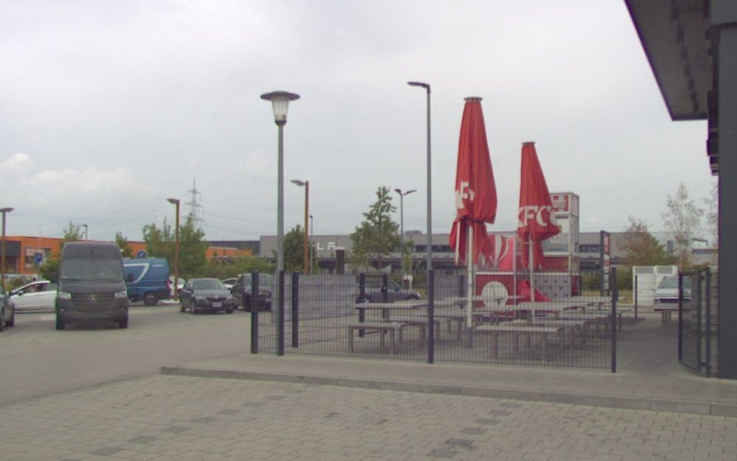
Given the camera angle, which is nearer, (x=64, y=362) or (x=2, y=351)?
(x=64, y=362)

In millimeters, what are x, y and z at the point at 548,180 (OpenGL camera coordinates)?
(4097, 1096, -16570)

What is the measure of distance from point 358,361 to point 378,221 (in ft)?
96.5

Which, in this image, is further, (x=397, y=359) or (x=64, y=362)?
(x=64, y=362)

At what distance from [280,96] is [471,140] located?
3300 millimetres

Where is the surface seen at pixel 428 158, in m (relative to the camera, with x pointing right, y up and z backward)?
(1.48, 1.68, -17.86)

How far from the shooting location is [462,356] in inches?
419

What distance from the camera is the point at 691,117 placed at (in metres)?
22.2

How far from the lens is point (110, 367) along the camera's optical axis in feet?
35.4

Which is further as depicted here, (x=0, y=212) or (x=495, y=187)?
(x=0, y=212)

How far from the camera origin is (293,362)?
987 cm

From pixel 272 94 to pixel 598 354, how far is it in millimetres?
6439

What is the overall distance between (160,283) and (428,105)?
25797mm

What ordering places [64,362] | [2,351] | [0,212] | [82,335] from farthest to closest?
[0,212], [82,335], [2,351], [64,362]

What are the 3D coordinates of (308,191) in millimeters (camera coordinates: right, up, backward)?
(-2817, 1789, -35097)

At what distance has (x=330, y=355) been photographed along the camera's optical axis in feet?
36.1

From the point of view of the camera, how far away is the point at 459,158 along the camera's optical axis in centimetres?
1259

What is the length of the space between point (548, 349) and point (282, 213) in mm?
4767

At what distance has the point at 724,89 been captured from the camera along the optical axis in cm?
1045

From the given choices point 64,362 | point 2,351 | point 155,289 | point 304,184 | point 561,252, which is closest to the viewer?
point 64,362

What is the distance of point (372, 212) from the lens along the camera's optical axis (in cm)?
3886

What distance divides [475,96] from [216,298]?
19.7 metres

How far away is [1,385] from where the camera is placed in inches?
360
